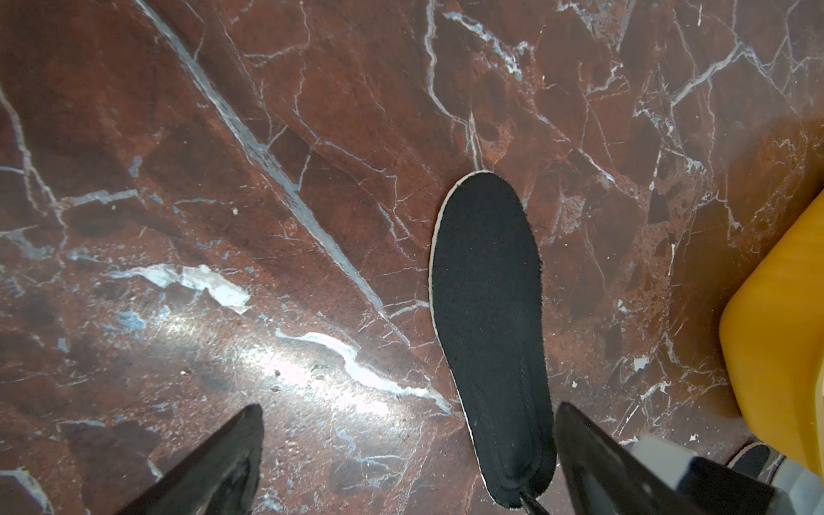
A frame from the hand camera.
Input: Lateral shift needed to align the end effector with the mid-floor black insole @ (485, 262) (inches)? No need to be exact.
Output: 2 inches to the right
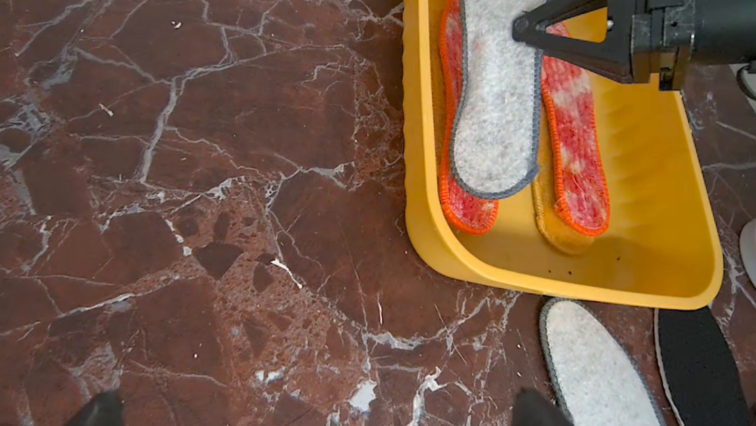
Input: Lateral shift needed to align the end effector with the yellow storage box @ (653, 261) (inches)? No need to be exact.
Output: 11 inches to the right
